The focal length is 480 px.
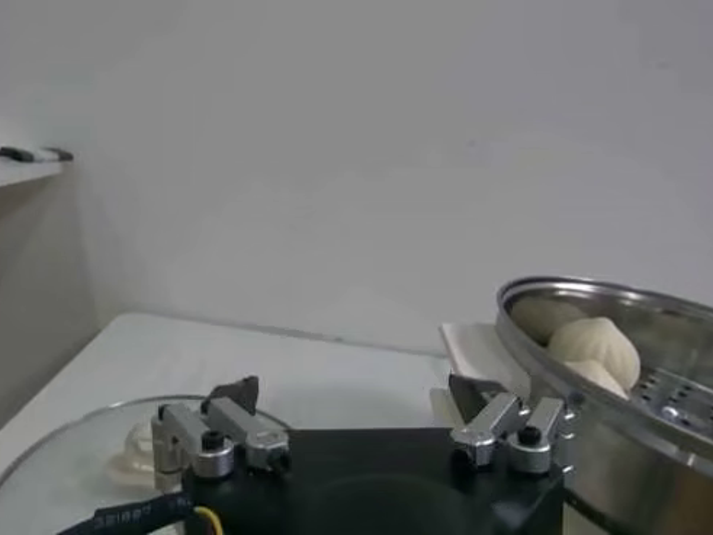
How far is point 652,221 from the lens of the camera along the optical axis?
27.95 inches

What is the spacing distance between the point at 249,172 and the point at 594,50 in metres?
0.485

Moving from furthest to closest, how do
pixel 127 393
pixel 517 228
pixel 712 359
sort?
1. pixel 517 228
2. pixel 127 393
3. pixel 712 359

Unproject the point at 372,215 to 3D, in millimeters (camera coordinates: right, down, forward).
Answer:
(21, -74, 691)

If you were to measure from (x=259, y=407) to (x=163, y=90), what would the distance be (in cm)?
43.5

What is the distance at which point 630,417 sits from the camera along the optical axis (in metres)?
0.248

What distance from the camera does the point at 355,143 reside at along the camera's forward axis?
65.9 centimetres

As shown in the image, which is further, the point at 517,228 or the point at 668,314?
the point at 517,228

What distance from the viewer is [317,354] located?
689 mm

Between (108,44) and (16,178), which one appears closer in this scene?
(16,178)

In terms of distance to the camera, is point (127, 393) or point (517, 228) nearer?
point (127, 393)

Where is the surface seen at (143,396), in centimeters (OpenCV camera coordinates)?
(-24.2, 14.5, 52.4)

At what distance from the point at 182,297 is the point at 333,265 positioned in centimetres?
23.8

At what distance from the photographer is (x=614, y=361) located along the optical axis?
41.9 centimetres

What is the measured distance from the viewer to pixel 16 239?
2.242ft

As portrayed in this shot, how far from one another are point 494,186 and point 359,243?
20.7 centimetres

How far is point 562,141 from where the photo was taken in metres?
0.669

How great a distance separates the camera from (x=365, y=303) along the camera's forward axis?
0.733 meters

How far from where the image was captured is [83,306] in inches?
28.29

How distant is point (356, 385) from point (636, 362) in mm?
325

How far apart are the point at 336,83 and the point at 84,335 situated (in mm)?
546

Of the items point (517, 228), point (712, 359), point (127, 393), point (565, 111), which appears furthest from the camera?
point (517, 228)

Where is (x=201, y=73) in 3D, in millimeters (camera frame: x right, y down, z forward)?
(-208, -258, 626)
